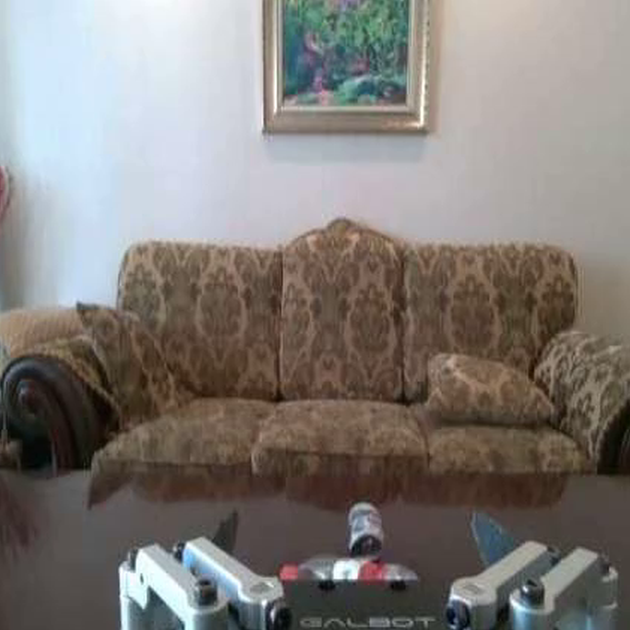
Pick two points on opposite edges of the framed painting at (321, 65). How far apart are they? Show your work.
Real size ≈ 77.2 cm
Opposite edges: (265, 65), (427, 65)
Apparent size = 427 - 265 = 162 px
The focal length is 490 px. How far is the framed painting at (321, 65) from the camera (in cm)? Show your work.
Distance from the camera = focal length · real size / apparent size = 490 · 77.2 / 162 = 233.5 cm
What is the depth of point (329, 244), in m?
2.180
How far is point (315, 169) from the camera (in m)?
2.401
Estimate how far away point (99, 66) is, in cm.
238.4
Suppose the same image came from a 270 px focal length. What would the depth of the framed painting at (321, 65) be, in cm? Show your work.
Distance from the camera = focal length · real size / apparent size = 270 · 77.2 / 162 = 128.7 cm
